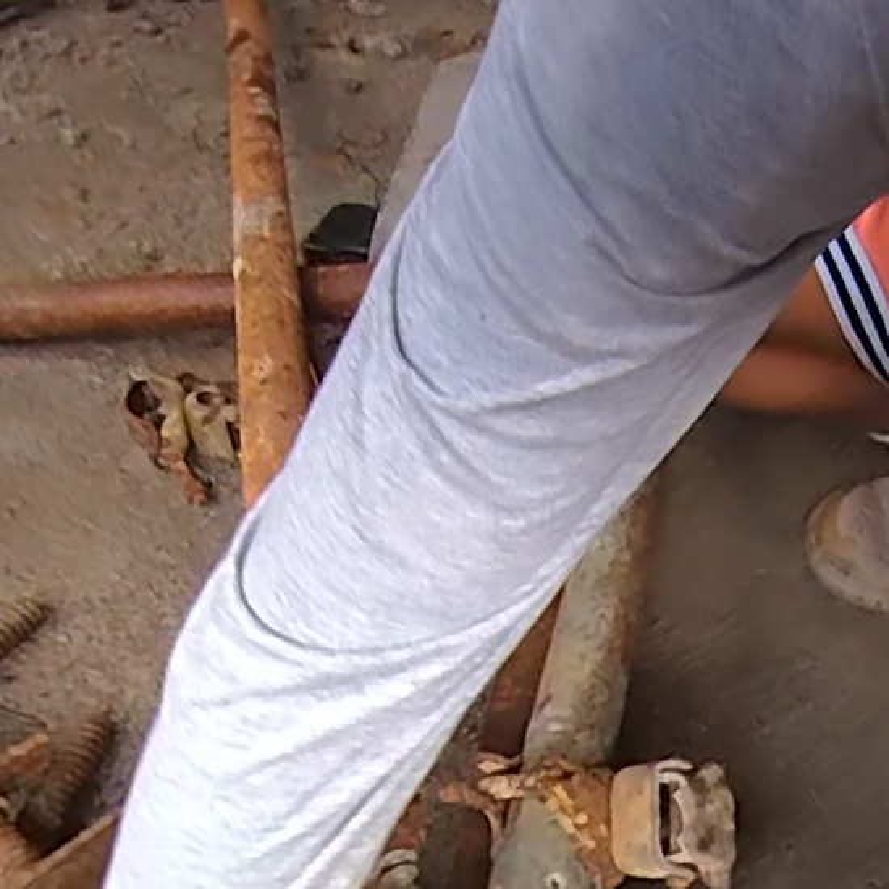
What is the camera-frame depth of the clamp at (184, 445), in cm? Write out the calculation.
Edge pixels: (188, 372), (189, 503)
True size parallel to the image plane ≈ 10.9 cm
Apparent size = √((189 - 188)² + (503 - 372)²) = 131 px
Focal length ≈ 920 px
Depth = focal length · true size / apparent size = 920 · 10.9 / 131 = 76.5 cm
